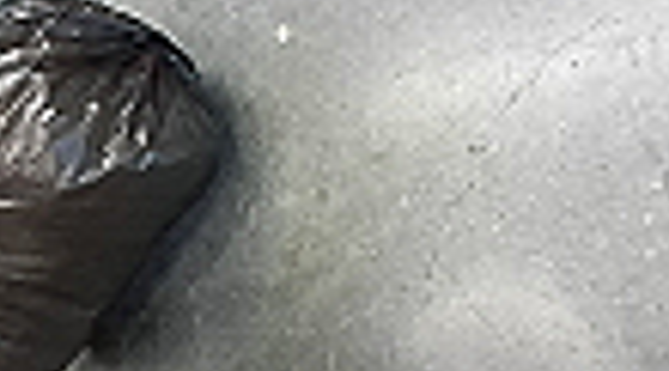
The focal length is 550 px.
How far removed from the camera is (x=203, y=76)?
1.924 ft

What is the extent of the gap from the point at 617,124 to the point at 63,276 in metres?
0.448

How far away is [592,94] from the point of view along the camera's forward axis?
1.218 ft

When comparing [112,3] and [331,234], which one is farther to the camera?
[112,3]

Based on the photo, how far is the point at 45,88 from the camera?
421mm

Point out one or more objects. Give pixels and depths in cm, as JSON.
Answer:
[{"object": "black trash bag", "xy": [63, 185], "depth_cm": 42.5}]

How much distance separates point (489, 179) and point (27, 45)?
36.7 cm

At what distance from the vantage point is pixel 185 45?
2.009ft

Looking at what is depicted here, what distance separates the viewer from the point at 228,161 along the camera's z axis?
1.784ft

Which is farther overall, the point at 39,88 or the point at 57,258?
the point at 57,258

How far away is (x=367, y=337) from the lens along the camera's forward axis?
42.7 centimetres

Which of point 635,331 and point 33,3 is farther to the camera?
point 33,3

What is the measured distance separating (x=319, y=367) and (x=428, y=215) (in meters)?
0.153

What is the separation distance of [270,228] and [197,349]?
5.43 inches

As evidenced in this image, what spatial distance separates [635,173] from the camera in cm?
34.7

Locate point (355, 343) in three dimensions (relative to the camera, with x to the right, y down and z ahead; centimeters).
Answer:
(1.7, 12.5, 43.2)

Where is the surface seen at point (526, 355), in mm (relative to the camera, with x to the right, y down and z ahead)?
(127, 113, 362)

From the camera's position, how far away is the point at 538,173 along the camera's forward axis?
0.381 meters
